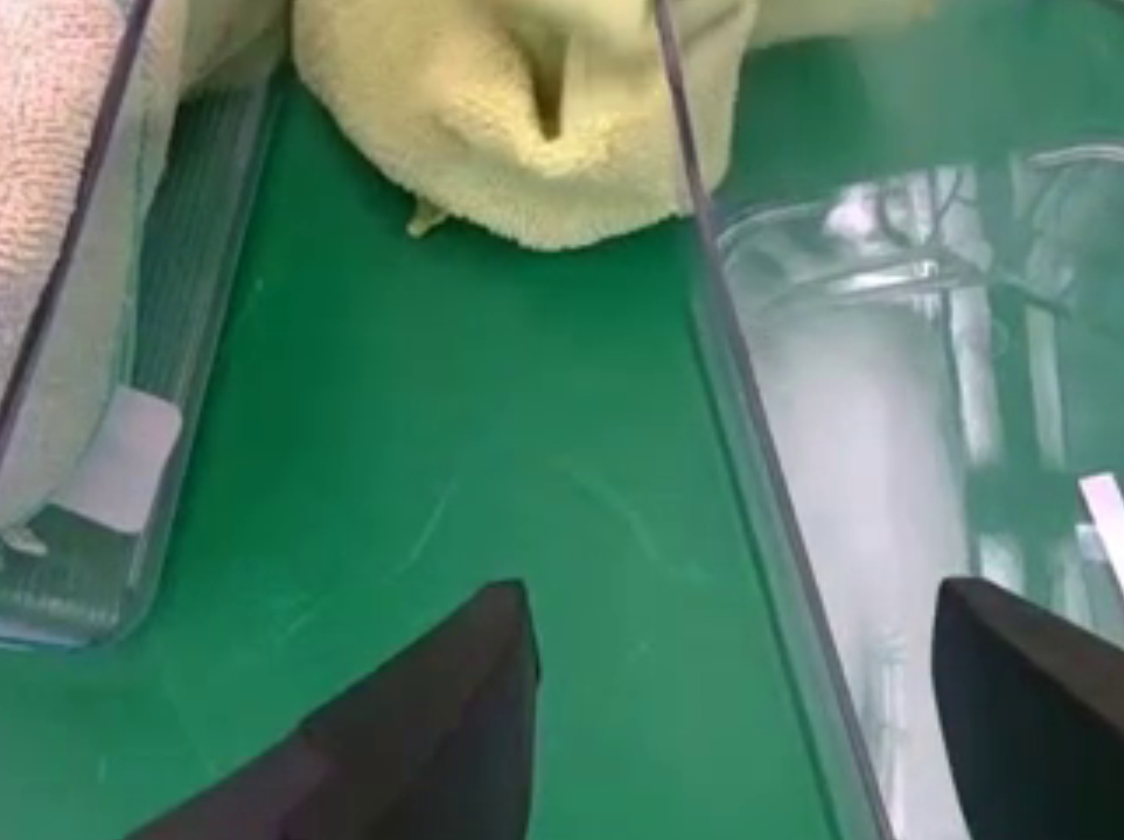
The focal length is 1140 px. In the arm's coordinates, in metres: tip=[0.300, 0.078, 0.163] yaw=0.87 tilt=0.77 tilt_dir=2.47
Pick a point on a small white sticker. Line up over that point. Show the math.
Small white sticker: pixel (1122, 554)
Going straight down, the gripper lands at: (697, 834)
Gap right in the image ≈ 0.109 m
Gap up in the image ≈ 0.067 m
Image right, in the arm's axes = (cos(yaw), sin(yaw)) = (cos(0.87), sin(0.87)) = (0.645, 0.764)
Image up, in the arm's axes = (-sin(yaw), cos(yaw)) = (-0.764, 0.645)
Move = gap right × image right + gap up × image up = 0.109 × (0.645, 0.764) + 0.067 × (-0.764, 0.645) = (0.019, 0.126) m
Goal = tip + move = (0.300, 0.078) + (0.019, 0.126) = (0.319, 0.204) m
Distance to move = √(0.019² + 0.126²) = 0.127 m
Lined up to begin with (within 0.02 m)? 0.127 ≥ 0.02, so no
